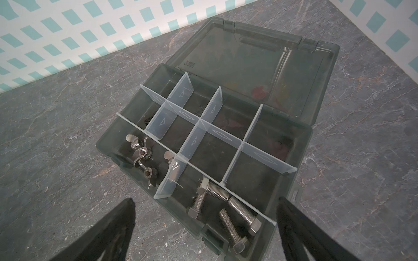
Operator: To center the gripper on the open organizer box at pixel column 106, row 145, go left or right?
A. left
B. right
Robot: A. left
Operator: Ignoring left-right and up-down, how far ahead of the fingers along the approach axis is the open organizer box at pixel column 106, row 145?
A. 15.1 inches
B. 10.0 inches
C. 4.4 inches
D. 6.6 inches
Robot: D. 6.6 inches
